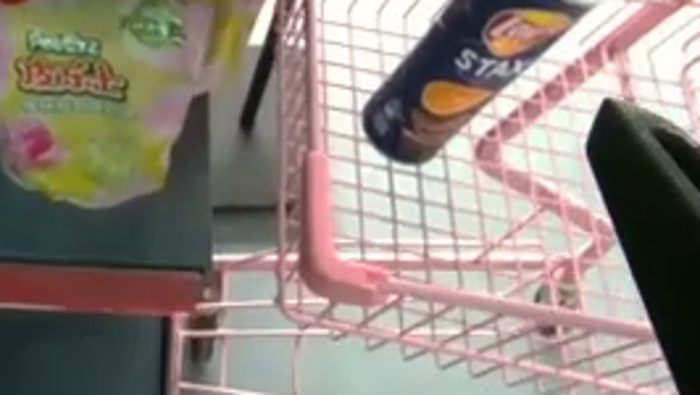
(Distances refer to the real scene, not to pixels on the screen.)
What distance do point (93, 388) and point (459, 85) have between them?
616 mm

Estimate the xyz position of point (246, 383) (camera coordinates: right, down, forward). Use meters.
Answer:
(-0.141, 0.246, 1.158)

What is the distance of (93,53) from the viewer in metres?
0.555

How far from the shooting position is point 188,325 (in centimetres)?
114.2

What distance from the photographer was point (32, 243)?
0.644m

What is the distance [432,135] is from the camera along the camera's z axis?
2.077ft

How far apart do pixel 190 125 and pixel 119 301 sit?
16.3 cm

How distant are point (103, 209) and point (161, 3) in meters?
0.198

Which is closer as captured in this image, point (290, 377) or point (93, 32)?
point (93, 32)

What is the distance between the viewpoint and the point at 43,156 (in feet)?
2.027

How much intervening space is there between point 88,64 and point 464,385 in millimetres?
840

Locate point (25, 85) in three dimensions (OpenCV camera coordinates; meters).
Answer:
(-0.225, -0.077, 0.574)

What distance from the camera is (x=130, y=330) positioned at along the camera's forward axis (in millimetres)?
1025

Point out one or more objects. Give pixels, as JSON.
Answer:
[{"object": "pink wire cart", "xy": [303, 132]}]

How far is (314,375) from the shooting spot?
1194 millimetres

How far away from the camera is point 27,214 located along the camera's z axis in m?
0.652
